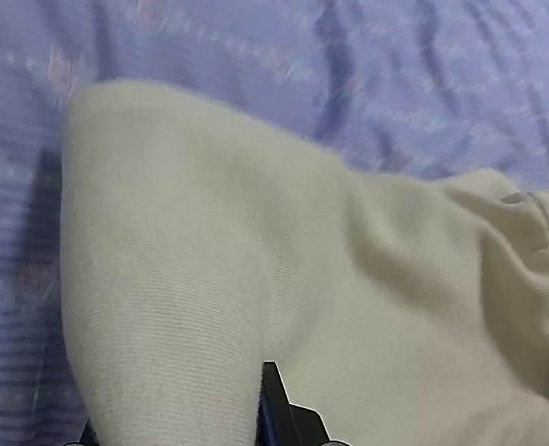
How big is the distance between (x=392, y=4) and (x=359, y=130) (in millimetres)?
231

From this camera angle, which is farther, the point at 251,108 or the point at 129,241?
the point at 251,108

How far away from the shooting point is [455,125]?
1.166ft

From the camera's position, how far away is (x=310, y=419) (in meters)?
0.088

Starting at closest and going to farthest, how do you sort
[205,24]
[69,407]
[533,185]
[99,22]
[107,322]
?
1. [107,322]
2. [69,407]
3. [99,22]
4. [205,24]
5. [533,185]

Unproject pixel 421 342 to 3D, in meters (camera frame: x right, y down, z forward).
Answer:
(0.069, 0.052, 0.179)

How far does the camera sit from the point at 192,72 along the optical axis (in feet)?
0.793

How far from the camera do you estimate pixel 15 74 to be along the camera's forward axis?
0.171 meters

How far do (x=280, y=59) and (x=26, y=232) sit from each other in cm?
20.9

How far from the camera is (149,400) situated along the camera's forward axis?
7.5cm

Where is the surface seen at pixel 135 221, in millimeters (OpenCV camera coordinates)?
(-34, -1, 99)

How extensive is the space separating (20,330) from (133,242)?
0.103 metres

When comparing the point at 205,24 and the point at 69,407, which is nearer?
the point at 69,407

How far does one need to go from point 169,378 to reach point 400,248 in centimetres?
13.3

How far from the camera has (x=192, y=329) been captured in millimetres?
89

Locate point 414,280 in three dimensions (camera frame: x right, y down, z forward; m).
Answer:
(0.064, 0.024, 0.182)

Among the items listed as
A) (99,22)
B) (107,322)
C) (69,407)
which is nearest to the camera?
(107,322)

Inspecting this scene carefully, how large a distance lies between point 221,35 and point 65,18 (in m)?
0.103

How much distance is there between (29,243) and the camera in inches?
6.47

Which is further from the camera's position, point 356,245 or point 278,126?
point 278,126

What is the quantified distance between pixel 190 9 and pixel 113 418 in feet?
0.815

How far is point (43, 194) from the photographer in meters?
0.175

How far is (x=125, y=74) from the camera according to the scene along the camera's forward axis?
215 mm
